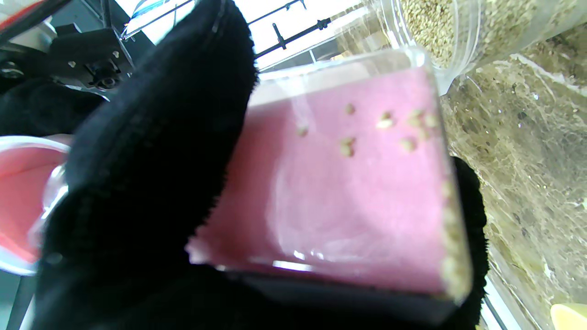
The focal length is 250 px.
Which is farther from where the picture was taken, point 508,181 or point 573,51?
point 508,181

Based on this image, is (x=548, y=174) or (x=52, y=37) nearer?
(x=52, y=37)

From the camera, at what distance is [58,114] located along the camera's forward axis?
13.1 cm

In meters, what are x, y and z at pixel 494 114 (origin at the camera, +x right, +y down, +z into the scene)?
(0.188, -0.052, 0.237)

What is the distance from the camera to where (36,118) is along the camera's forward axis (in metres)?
0.127

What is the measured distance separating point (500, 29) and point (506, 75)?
0.130 metres

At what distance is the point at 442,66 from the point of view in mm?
143

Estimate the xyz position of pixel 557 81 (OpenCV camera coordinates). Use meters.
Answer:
(0.176, -0.059, 0.165)

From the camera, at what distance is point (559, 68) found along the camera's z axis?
0.523 ft

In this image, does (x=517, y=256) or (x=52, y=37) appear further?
(x=517, y=256)

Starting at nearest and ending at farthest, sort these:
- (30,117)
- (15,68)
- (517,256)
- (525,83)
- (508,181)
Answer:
(30,117) → (15,68) → (525,83) → (508,181) → (517,256)

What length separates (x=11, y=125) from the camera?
0.408ft

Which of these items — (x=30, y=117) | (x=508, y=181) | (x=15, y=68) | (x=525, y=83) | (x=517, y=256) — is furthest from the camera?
(x=517, y=256)

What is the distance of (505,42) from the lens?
0.372 feet

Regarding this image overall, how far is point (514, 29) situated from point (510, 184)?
0.214 meters

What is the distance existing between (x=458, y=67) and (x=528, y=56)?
0.101 meters

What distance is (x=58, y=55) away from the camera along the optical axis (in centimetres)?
16.8

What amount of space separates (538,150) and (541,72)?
6.9 centimetres

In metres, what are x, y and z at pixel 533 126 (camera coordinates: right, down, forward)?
(0.192, -0.034, 0.200)

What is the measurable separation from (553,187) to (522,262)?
0.151 metres

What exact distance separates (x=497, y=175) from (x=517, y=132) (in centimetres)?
7.4

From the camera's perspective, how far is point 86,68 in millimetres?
180

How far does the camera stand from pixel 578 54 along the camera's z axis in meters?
0.144
